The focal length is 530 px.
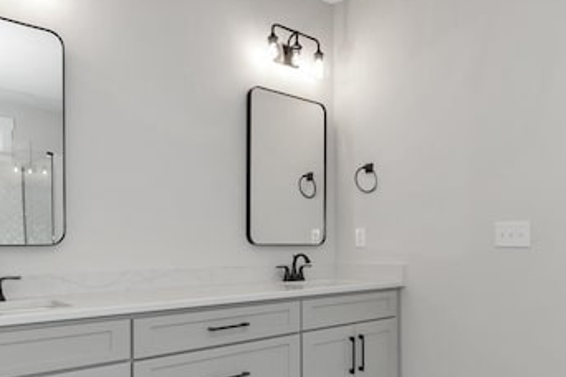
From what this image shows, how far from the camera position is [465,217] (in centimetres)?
270

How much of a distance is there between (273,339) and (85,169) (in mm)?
1112

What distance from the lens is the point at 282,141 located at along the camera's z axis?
3119 mm

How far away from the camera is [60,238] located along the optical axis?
2228 mm

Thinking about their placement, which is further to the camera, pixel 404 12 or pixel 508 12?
pixel 404 12

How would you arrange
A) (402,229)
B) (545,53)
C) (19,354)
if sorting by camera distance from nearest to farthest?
(19,354), (545,53), (402,229)

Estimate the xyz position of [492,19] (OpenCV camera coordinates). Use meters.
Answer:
(1.04, -0.83, 2.70)

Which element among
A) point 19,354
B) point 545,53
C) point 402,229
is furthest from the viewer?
point 402,229

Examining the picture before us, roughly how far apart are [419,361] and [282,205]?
45.8 inches

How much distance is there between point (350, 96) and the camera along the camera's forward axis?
3.39m

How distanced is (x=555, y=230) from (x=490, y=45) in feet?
3.18

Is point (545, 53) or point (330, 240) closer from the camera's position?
point (545, 53)

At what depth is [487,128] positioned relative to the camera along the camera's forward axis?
2.66 m

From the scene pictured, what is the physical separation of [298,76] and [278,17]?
355mm

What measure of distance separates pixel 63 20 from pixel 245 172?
1.13 meters

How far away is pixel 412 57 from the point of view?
304 centimetres

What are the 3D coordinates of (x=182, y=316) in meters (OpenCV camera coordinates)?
(-0.38, 0.49, 2.00)

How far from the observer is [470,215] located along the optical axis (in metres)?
2.68

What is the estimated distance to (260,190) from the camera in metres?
2.99

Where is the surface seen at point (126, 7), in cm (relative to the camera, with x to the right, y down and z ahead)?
(-72, -83, 256)

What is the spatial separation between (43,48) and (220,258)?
1267 mm

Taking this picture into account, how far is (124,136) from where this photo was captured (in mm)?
2486
